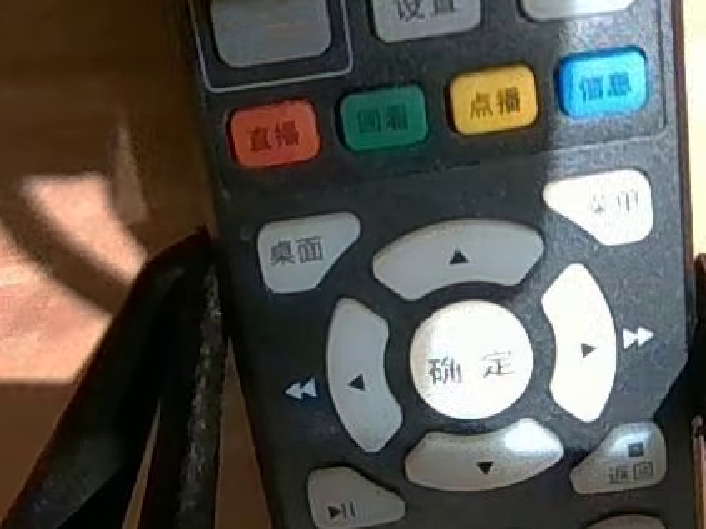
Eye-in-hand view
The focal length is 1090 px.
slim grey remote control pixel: (475,120)
